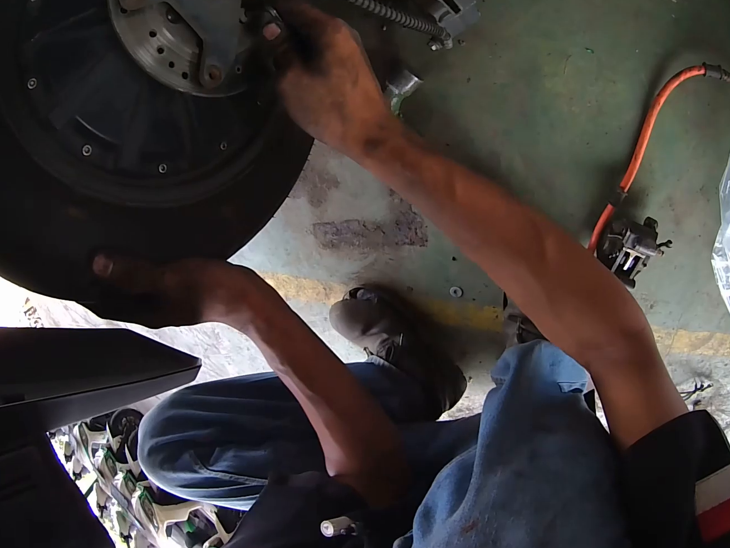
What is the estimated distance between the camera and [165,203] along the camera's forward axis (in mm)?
222

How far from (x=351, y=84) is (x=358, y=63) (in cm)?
1.7

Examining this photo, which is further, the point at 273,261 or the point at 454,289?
the point at 273,261

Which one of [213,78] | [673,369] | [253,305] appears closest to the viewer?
[213,78]

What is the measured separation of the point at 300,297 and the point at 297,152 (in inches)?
13.48

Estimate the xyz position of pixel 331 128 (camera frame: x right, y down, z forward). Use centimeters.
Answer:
(-2.4, -9.8, 21.8)

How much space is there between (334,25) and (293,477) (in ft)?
1.347

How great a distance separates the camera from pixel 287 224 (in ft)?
1.843

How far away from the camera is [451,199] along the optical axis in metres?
0.223

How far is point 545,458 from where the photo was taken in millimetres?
143

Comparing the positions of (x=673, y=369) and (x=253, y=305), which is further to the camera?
(x=673, y=369)

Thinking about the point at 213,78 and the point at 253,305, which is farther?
the point at 253,305

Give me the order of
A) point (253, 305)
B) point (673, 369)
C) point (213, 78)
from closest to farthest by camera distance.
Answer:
point (213, 78) < point (253, 305) < point (673, 369)

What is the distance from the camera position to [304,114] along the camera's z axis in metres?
0.211

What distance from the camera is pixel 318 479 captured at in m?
0.313

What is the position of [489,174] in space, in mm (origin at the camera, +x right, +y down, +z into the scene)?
(151, -123, 392)

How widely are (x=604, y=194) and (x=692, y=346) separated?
0.321 m

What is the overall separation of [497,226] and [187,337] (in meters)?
1.020

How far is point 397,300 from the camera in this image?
532mm

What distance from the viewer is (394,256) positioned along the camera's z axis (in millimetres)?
507

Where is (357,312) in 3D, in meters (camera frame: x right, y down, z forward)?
(-0.012, 0.058, 0.513)

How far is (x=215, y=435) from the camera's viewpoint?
338mm

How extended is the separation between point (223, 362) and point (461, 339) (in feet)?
2.471
